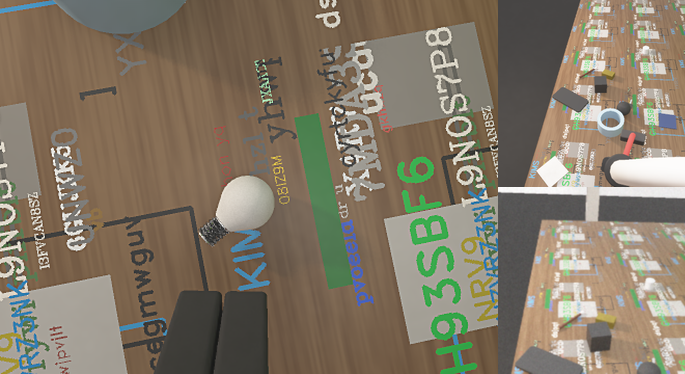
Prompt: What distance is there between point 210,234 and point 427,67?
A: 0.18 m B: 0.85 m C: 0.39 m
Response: A

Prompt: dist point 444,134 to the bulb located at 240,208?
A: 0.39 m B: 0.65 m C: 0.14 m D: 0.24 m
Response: C

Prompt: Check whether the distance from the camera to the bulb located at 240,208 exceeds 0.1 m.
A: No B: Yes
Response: B

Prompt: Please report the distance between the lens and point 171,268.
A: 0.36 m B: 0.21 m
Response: B

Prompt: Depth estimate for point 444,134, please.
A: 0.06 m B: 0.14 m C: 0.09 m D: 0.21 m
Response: D

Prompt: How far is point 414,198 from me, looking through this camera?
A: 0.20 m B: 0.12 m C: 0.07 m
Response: A

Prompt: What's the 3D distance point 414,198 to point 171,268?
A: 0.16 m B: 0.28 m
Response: A

